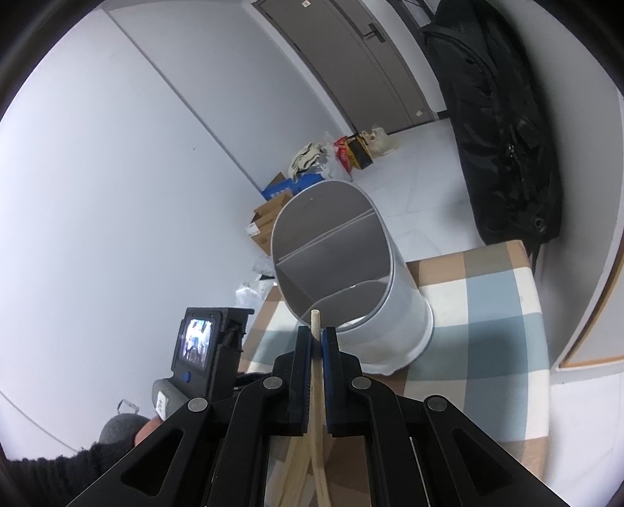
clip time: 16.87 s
I'm trying to figure out if the black bag at 504,134 or the spot at 214,271 is closer to the camera. Which?
The black bag at 504,134.
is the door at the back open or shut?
it's shut
does the camera sit more than 10 cm from the white divided utensil holder at 342,273
Answer yes or no.
Yes.
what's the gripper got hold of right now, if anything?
it has a thin, pale wooden stick between its jaws.
How far off is the spot at 126,320 from whoever took this picture in cm?
77.9 cm.
What distance separates the spot at 203,110 from the camera in cm?
116.9 cm.
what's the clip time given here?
16.87 s
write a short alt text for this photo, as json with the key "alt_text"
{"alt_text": "a black gripper with a wooden stick near a white divided holder on a checked tablecloth"}
